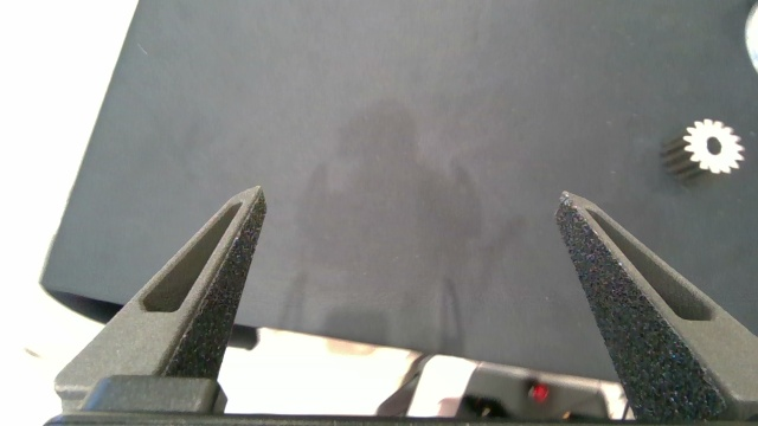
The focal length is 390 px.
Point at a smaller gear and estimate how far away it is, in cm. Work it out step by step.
Position in the image: (701, 153)
Opposite edges: (697, 122), (706, 173)
Apparent size = sqrt((706 - 697)^2 + (173 - 122)^2) = 52 px
Physical size ≈ 3.9 cm
Distance from the camera = focal length * physical size / apparent size = 390 * 3.9 / 52 = 29.2 cm
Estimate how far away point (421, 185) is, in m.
0.287
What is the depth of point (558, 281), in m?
0.277
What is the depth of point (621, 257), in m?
0.093
